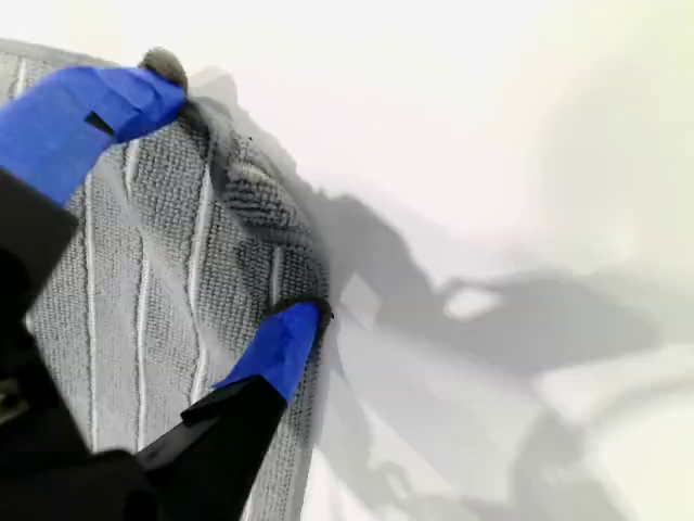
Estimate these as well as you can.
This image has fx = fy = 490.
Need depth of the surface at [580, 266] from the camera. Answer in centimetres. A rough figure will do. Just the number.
12

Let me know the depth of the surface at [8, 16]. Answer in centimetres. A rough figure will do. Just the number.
17

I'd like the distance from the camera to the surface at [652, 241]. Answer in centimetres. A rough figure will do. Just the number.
11

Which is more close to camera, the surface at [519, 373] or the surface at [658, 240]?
surface at [658, 240]

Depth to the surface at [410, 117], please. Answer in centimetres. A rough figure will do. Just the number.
12

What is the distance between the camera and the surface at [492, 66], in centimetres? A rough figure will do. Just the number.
11

